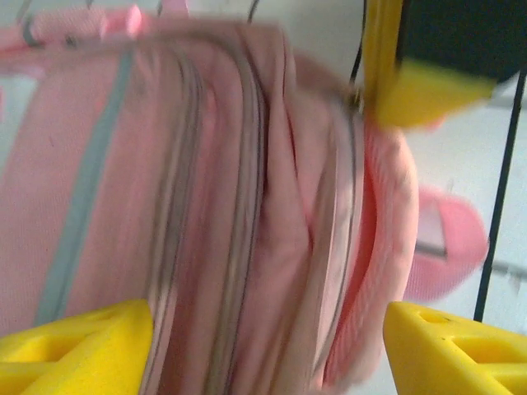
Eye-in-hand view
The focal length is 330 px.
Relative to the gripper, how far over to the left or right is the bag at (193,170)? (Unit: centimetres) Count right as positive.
-3.6
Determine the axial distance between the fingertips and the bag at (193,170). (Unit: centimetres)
8.3
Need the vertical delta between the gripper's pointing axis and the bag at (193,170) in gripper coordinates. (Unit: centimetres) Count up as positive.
1.3
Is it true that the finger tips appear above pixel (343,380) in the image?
yes
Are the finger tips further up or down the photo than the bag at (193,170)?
down
